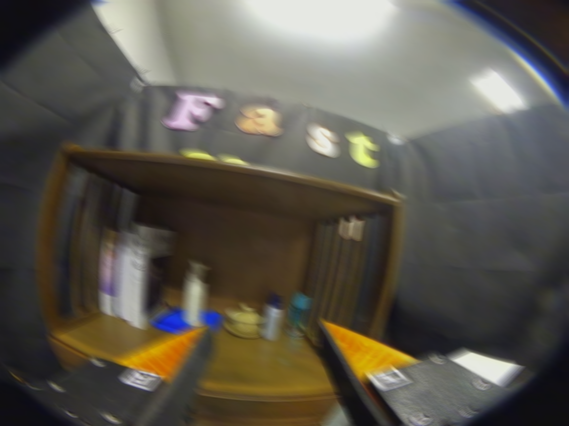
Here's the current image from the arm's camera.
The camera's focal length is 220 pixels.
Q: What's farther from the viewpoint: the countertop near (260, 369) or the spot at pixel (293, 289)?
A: spot at pixel (293, 289)
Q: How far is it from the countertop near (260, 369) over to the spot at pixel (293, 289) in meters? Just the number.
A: 0.309
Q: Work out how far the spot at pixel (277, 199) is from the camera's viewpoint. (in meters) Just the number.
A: 0.411
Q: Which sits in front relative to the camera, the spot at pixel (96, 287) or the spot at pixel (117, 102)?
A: spot at pixel (96, 287)
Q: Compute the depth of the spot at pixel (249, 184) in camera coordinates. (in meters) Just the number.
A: 0.334
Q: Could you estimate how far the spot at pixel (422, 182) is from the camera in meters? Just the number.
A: 1.075
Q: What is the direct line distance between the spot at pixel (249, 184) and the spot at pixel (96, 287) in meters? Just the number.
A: 0.438
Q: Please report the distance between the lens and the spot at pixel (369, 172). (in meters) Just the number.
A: 1.204
